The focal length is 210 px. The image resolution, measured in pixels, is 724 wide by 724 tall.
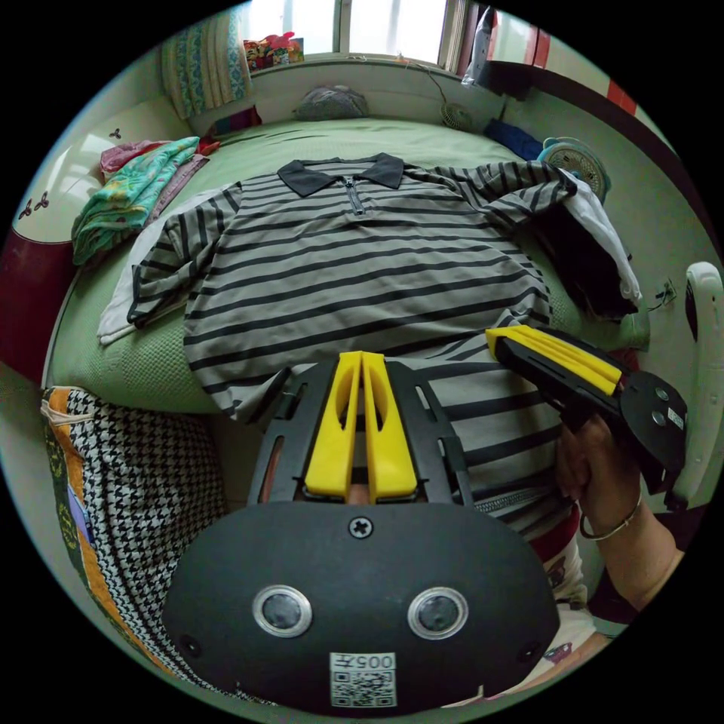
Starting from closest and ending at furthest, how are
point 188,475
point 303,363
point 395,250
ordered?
1. point 303,363
2. point 395,250
3. point 188,475

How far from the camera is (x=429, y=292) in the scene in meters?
0.273

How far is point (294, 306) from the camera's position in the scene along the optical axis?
270 millimetres

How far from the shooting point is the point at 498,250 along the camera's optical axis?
314mm

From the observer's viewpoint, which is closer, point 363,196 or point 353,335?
point 353,335

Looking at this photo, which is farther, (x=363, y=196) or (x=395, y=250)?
(x=363, y=196)

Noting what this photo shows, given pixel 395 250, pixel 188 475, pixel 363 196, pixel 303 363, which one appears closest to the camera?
pixel 303 363

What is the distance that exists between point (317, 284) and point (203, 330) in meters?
0.178

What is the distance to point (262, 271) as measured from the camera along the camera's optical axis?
28.0 cm

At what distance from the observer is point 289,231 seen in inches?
12.03

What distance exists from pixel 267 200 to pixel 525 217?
50.2 cm

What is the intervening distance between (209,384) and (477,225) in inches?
21.63

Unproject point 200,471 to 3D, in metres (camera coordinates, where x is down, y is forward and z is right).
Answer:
(0.329, 0.493, -0.509)

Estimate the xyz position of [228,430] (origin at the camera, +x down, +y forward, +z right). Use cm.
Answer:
(22.9, 65.1, -48.5)

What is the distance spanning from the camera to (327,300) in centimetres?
27.1

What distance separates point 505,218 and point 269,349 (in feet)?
1.585

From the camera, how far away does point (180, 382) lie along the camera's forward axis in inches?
9.88

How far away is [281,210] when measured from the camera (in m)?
0.311

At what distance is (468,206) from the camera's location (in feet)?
1.107

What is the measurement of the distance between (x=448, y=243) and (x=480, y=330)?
0.164 m

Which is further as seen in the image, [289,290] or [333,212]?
[333,212]

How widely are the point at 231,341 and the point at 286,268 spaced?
13.4 cm

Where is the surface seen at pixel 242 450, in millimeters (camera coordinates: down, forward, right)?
(297, 640, -428)
